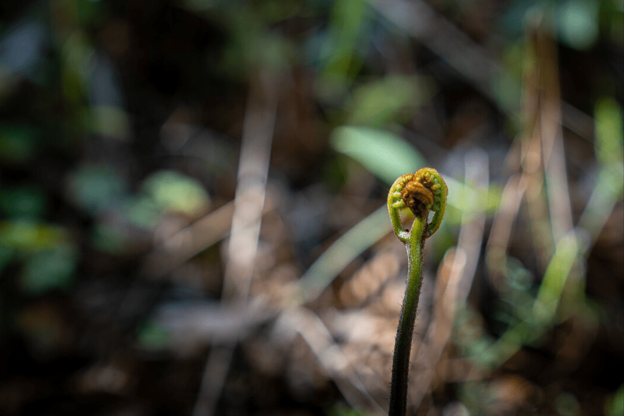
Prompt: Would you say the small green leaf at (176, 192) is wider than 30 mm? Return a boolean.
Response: false

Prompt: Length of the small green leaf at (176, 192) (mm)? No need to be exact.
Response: 34

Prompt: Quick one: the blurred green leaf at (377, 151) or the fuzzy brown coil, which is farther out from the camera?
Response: blurred green leaf

